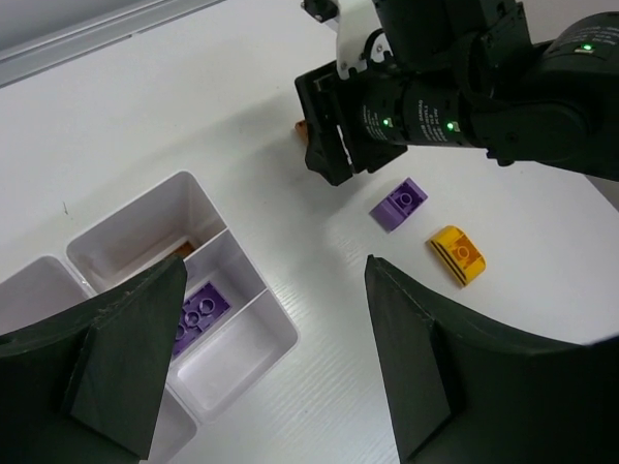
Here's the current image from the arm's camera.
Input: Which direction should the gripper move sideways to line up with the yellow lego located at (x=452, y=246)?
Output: right
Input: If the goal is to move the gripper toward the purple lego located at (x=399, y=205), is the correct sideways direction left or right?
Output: right
